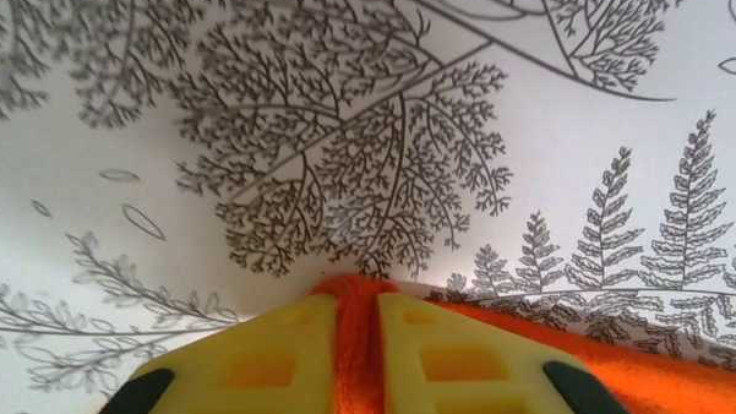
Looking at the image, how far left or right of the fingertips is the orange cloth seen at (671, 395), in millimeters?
77 millimeters to the right
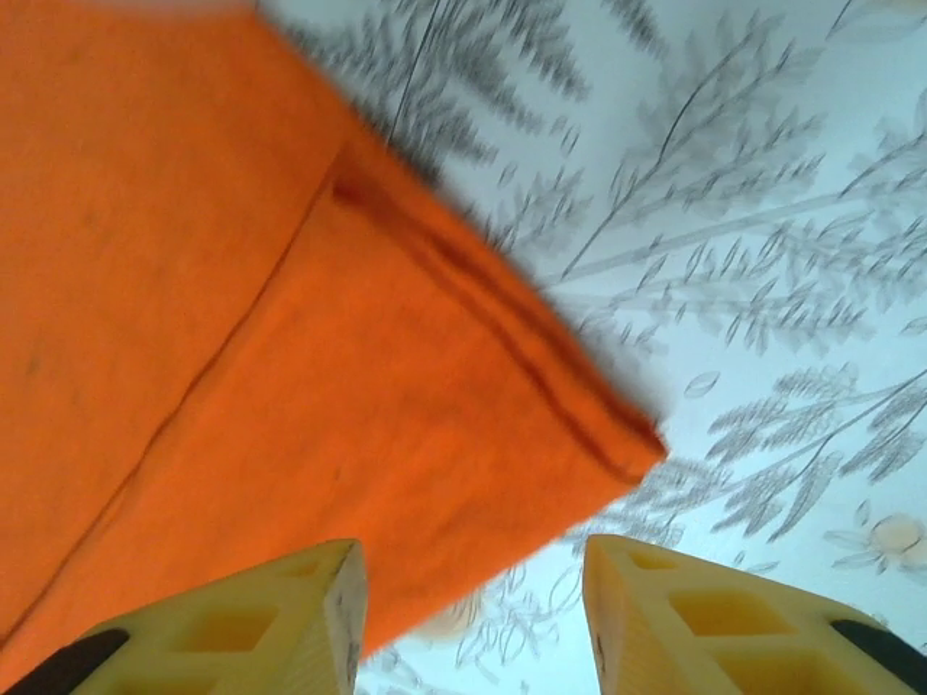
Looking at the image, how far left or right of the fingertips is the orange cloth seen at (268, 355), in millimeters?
61 millimeters to the left
